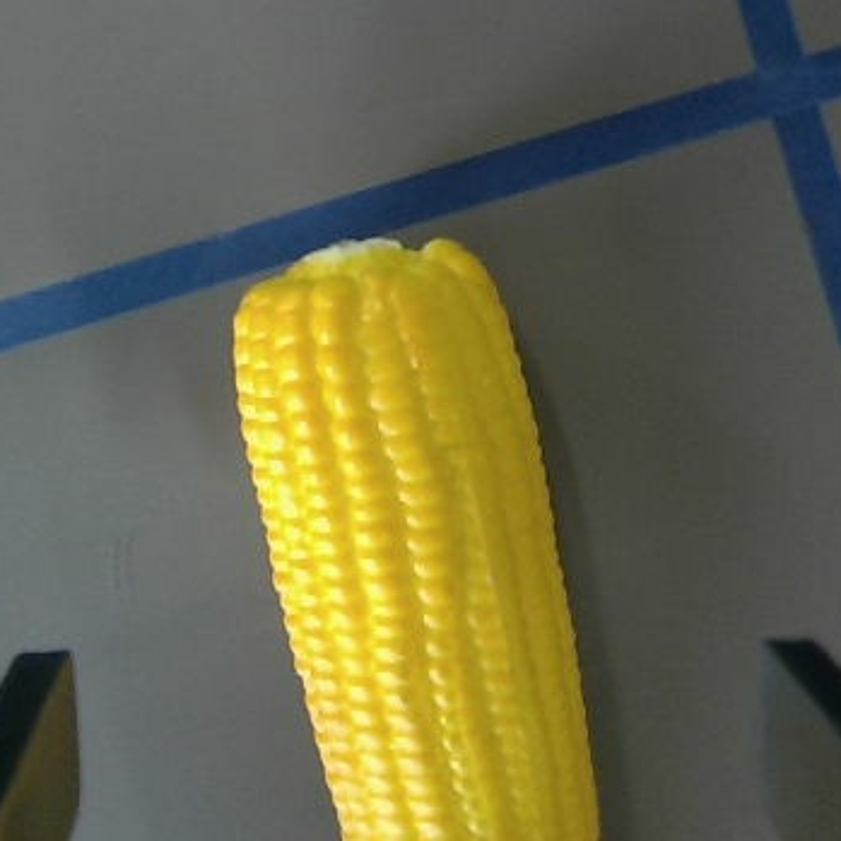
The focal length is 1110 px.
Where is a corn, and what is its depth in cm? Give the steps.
Location: (420, 536)
Endpoints: (276, 586), (552, 527)
Span in the image = √((552 − 276)² + (586 − 527)²) = 282 px
Actual span ≈ 5.0 cm
Depth = focal length × actual span / span in the image = 1110 × 5.0 / 282 = 19.7 cm
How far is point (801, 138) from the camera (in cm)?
22.2
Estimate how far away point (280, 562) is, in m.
0.194
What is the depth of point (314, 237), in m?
0.222
